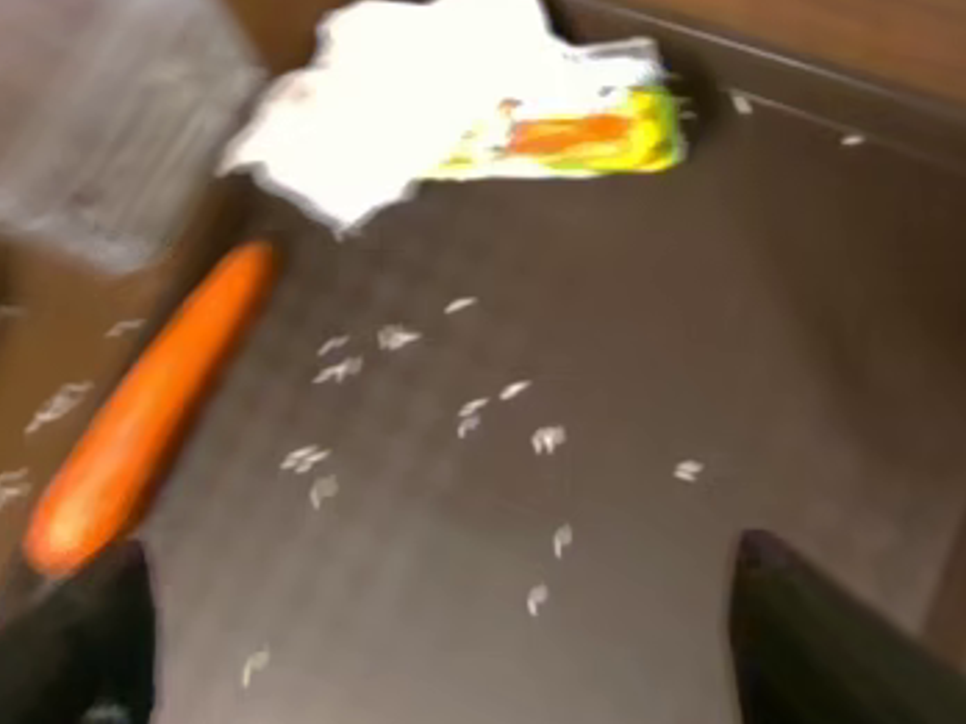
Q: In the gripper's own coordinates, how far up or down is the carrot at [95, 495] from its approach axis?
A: down by 5.1 in
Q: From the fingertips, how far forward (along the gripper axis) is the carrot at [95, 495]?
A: approximately 7.3 in
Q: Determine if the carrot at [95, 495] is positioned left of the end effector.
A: yes
